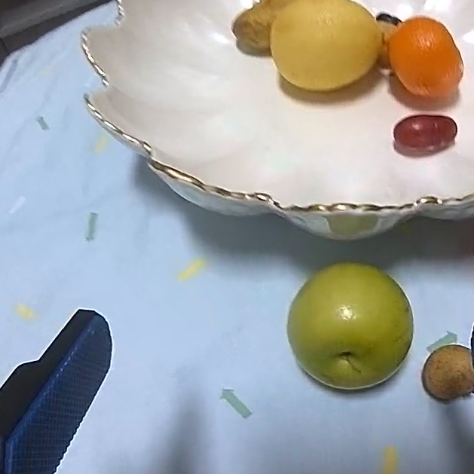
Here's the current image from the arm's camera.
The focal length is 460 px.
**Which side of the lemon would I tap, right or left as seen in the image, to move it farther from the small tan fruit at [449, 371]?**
Right

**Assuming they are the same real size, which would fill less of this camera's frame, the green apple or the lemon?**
The lemon

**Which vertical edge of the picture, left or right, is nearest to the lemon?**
Right

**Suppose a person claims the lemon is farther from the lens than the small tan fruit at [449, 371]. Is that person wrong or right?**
Right

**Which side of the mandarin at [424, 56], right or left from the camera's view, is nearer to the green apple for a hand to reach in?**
Left

